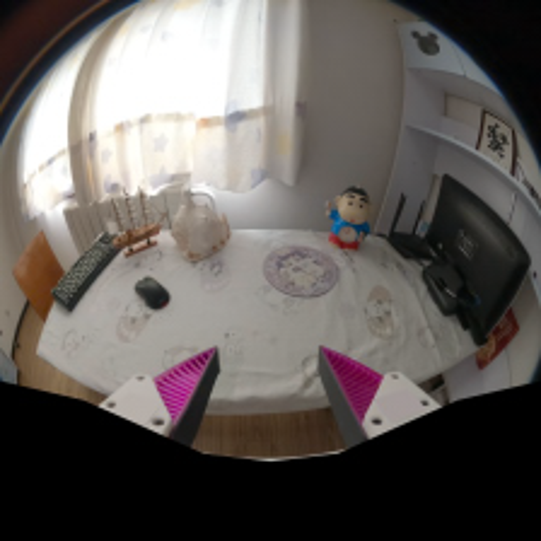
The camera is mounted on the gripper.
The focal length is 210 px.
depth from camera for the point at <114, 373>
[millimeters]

roughly 322 mm

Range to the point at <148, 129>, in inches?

roughly 22.7 in

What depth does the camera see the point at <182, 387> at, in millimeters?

roughly 92 mm

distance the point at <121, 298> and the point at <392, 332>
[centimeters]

roughly 74.6 cm

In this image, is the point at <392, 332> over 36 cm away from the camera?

yes

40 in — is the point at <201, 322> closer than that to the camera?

yes

